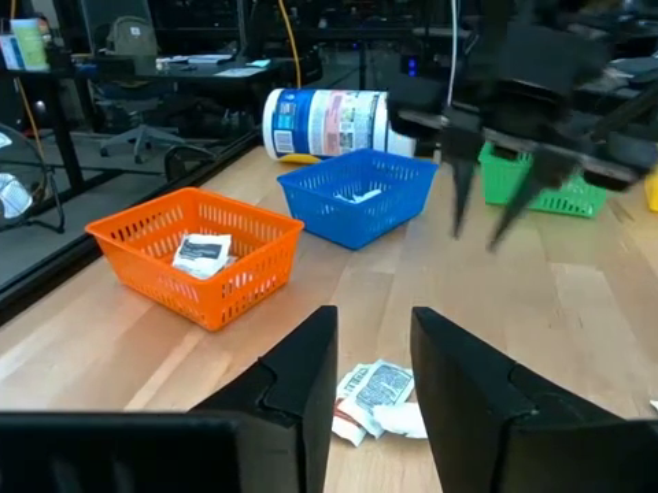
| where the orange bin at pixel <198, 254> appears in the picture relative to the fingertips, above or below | Above. |
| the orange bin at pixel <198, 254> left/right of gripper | Left. |
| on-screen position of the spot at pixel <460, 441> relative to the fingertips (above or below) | Below. |
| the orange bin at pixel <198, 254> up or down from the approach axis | Down. |
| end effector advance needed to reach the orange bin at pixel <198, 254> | 10.4 in. |
